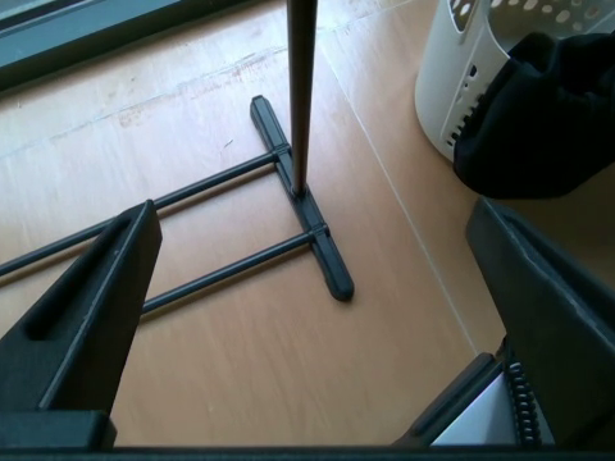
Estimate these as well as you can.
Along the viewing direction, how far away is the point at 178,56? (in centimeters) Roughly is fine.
Approx. 83cm
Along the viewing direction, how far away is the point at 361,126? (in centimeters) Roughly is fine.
Approx. 81cm
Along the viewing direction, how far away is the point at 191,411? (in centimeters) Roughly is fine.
Approx. 69cm
